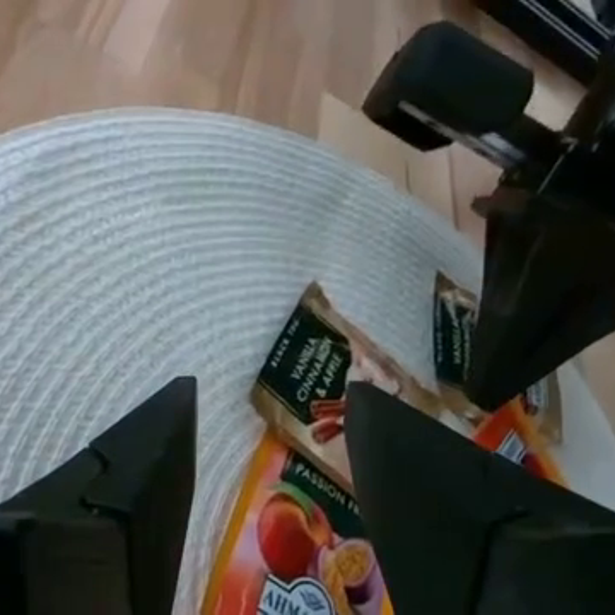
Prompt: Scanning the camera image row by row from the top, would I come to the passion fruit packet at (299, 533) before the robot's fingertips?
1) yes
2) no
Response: 2)

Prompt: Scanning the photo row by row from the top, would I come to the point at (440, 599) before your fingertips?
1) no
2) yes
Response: 1)

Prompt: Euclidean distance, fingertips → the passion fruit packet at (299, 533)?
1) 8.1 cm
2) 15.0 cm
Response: 1)

